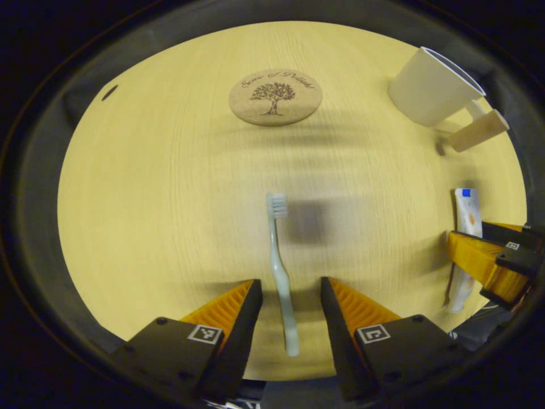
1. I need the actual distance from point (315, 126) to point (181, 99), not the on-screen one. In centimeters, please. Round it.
17 cm.
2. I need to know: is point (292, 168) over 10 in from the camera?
Nope.
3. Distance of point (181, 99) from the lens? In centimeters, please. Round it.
17 cm.
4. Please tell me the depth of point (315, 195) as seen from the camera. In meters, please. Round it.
0.15 m.
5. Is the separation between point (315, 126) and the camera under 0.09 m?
Nope.
